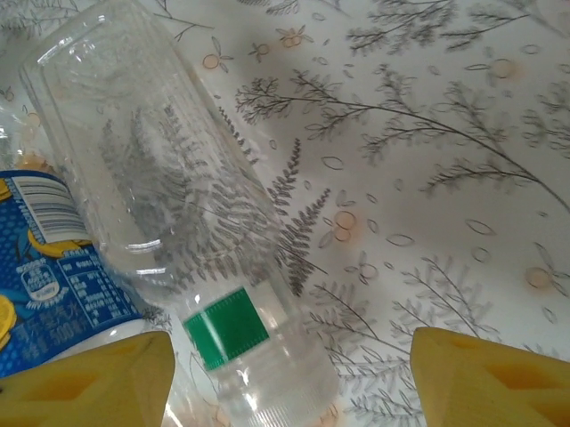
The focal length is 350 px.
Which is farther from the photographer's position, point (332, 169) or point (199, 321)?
point (332, 169)

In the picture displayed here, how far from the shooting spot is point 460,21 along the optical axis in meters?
0.155

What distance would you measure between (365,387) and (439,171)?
0.316 ft

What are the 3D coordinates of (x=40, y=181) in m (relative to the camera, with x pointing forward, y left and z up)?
(0.144, 0.103, 0.013)

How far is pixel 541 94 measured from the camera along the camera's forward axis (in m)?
0.144

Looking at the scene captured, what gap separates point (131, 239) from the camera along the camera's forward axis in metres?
0.172

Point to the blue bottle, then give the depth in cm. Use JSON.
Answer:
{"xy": [54, 267], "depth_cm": 12.6}

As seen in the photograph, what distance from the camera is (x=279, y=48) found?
171mm

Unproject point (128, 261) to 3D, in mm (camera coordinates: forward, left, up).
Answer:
(170, 78, -24)

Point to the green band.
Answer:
[226, 328]

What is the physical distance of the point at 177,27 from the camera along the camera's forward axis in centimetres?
18.4

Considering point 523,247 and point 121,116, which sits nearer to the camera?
point 523,247

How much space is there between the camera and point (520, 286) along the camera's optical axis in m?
0.137

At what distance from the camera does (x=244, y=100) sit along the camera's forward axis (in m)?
0.171

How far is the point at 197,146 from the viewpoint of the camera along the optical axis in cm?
17.2

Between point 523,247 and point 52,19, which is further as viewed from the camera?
point 52,19

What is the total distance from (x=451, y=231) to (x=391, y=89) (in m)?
0.069

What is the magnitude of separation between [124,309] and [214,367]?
0.161 feet
